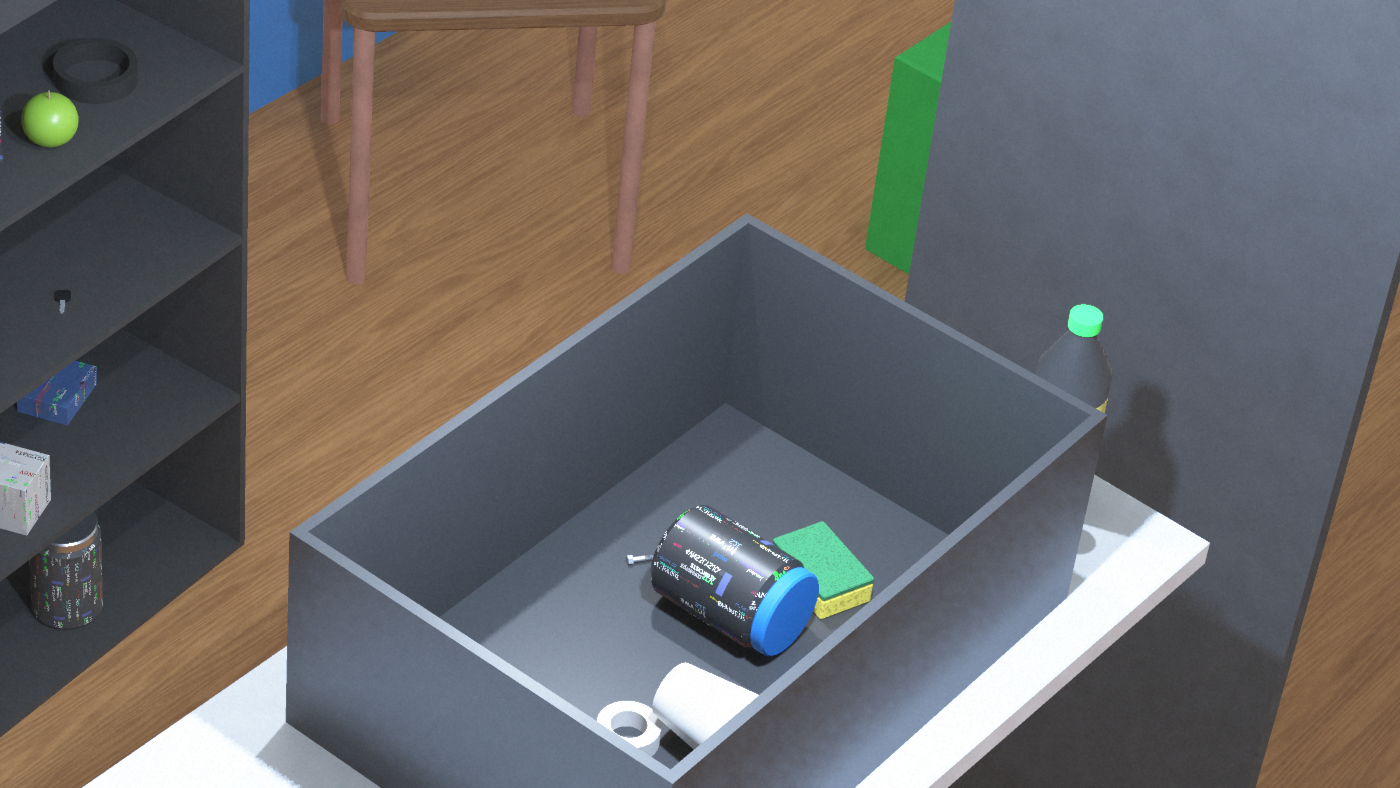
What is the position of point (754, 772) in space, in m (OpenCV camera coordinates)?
(0.043, 0.300, 2.748)

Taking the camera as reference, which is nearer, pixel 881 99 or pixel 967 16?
pixel 967 16

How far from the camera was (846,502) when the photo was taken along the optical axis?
3.21 meters

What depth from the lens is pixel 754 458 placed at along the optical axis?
325.0cm

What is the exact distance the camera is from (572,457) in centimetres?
310.9

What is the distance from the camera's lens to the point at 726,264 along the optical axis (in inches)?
124.86

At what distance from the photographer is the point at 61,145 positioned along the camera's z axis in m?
3.82

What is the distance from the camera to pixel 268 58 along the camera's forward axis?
513.2cm

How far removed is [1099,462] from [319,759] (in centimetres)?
103.6

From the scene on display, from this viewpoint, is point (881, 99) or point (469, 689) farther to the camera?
point (881, 99)

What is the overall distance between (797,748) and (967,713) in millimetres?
275

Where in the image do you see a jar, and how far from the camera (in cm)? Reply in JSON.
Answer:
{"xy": [734, 580], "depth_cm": 300.6}

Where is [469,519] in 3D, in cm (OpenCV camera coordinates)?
(-20.0, 10.9, 301.0)

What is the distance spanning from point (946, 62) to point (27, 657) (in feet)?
4.85

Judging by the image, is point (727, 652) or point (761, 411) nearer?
point (727, 652)

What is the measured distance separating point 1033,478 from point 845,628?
25.9cm

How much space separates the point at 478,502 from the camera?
9.870 feet

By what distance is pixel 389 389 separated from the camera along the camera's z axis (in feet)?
15.48
